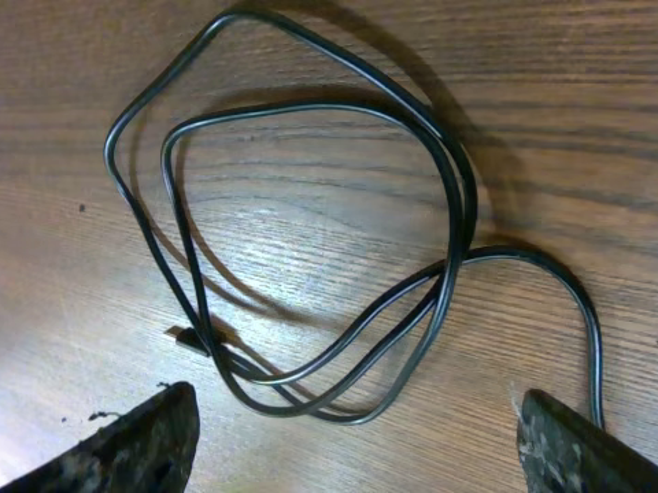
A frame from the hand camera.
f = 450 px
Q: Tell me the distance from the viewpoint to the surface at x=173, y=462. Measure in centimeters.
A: Approximately 8.6 centimeters.
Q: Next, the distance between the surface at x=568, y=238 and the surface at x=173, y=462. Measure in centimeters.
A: That's roughly 10.1 centimeters.
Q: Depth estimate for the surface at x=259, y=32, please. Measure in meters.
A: I'd say 0.131 meters.
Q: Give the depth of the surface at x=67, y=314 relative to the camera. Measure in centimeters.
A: It's about 26.0 centimeters away.
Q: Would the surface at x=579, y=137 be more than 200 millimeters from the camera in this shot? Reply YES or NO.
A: NO.
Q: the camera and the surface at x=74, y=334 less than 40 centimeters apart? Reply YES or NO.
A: YES.
